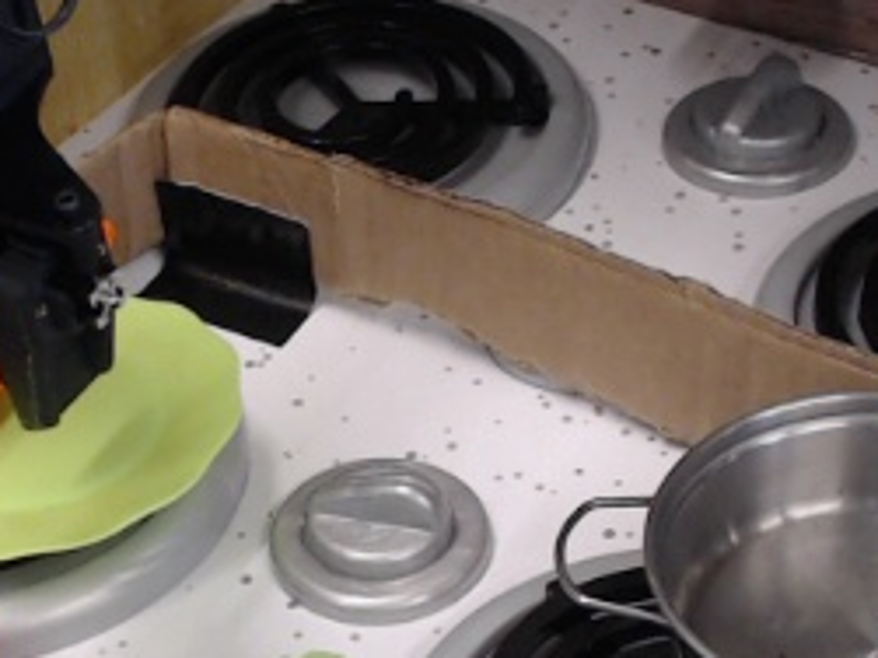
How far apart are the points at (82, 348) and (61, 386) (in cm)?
1.0
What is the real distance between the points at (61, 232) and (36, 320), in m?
0.03
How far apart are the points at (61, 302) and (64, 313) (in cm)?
0.3
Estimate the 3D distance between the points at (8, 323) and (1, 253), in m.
0.01
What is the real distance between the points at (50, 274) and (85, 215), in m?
0.02
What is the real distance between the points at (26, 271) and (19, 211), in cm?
1.4
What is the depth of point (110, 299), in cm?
44.3
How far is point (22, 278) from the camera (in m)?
0.43
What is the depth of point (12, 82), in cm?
44.4
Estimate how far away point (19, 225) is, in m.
0.42
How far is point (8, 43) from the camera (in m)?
0.44
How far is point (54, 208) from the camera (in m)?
0.43
